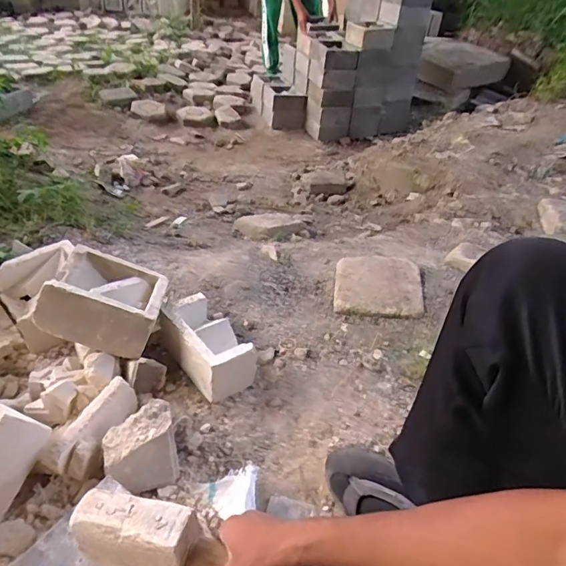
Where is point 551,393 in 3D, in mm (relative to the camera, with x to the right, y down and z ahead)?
(224, 92, 389)

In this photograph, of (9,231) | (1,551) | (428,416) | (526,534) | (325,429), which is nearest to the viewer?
(526,534)

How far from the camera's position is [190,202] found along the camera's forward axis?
1.990 meters

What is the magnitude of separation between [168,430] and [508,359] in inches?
20.27

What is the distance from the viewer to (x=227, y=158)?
2.389 m

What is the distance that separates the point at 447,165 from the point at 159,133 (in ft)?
5.049

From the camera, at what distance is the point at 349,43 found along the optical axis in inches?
96.67

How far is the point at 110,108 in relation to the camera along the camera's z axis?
2539 millimetres

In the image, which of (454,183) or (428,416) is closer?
(428,416)

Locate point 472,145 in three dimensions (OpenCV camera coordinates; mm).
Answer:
(763, -553, 1881)

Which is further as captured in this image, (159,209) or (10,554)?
(159,209)

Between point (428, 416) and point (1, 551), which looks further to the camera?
point (1, 551)

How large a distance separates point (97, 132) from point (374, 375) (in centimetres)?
204.3

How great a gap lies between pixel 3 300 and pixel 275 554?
883 millimetres

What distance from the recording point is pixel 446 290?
1.120 meters

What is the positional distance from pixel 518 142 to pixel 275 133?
1.261 m

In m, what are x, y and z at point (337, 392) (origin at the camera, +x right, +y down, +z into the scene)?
(0.105, 0.211, 0.902)

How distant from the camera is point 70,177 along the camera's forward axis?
193.6 centimetres

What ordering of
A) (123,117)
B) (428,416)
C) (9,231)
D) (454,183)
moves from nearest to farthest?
(428,416) → (9,231) → (454,183) → (123,117)

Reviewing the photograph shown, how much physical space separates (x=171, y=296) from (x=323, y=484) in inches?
22.74

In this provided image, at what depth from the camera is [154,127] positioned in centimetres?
256.5

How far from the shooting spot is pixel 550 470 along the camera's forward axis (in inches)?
15.23

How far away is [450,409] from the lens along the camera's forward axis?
46.9cm
